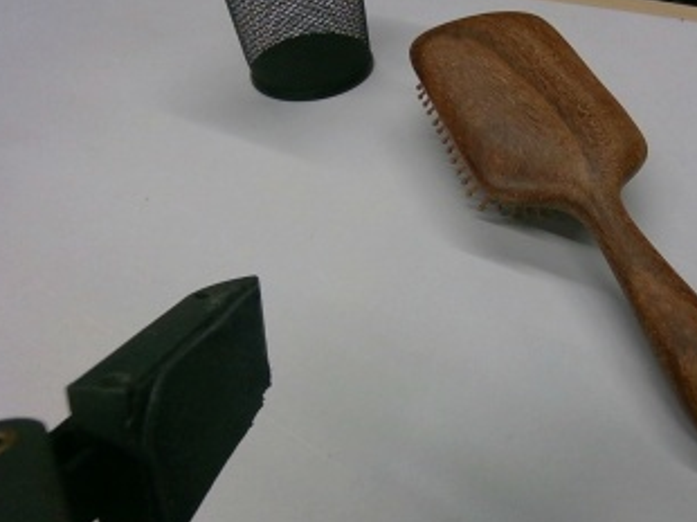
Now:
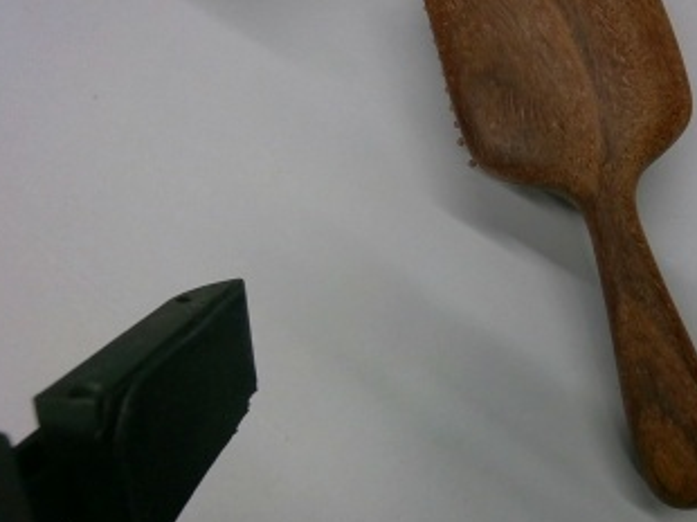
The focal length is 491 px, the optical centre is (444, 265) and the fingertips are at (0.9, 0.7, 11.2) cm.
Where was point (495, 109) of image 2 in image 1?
[498, 149]
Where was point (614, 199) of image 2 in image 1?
[605, 200]
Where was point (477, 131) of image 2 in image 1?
[486, 167]
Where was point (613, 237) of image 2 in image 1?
[612, 228]
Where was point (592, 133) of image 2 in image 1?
[576, 156]
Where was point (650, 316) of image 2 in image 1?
[661, 280]
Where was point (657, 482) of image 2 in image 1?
out of view
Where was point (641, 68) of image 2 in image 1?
[602, 116]
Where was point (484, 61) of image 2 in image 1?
[483, 122]
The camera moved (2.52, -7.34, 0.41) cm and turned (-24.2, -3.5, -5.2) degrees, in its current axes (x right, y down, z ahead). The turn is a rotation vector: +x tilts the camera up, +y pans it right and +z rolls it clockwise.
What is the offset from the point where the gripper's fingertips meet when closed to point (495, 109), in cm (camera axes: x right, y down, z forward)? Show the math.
In image 1: (498, 149)
Lens distortion: small
With the camera's turn undone = (498, 149) rotated by (24.2, 3.5, 5.2) degrees = (569, -105)
Disparity in y = -105 - 109 = -214 px
Pixels from centre = -105 - 265 = -370 px
Depth = (focal length × move down - pixels from centre × move ahead) / disparity = (491 × (-7.34) - (-370) × 0.41) / (-214) = (-3603.94 - (-151.7)) / (-214) = -3452.24 / (-214) = 16.1 cm
Right of the camera = (x - centre x) × depth / focal length = (495 - 444) × 16.1 / 491 = 1.7 cm
Down from the camera = (y - centre y) × depth / focal length = (109 - 265) × 16.1 / 491 = -5.1 cm
Offset = (right, down, depth) - fingertips = (1.7, -5.1, 16.1) - (0.9, 0.7, 11.2) = (0.8, -5.8, 4.9) cm
Between the fingers? no
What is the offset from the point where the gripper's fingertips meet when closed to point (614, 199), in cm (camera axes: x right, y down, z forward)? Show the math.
In image 1: (605, 200)
Lens distortion: small
With the camera's turn undone = (605, 200) rotated by (24.2, 3.5, 5.2) degrees = (685, -23)
Disparity in y = -23 - 199 = -222 px
Pixels from centre = -23 - 265 = -288 px
Depth = (focal length × move down - pixels from centre × move ahead) / disparity = (491 × (-7.34) - (-288) × 0.41) / (-222) = (-3603.94 - (-118.08)) / (-222) = -3485.86 / (-222) = 15.7 cm
Right of the camera = (x - centre x) × depth / focal length = (614 - 444) × 15.7 / 491 = 5.4 cm
Down from the camera = (y - centre y) × depth / focal length = (199 - 265) × 15.7 / 491 = -2.1 cm
Offset = (right, down, depth) - fingertips = (5.4, -2.1, 15.7) - (0.9, 0.7, 11.2) = (4.5, -2.8, 4.5) cm
Between the fingers? no
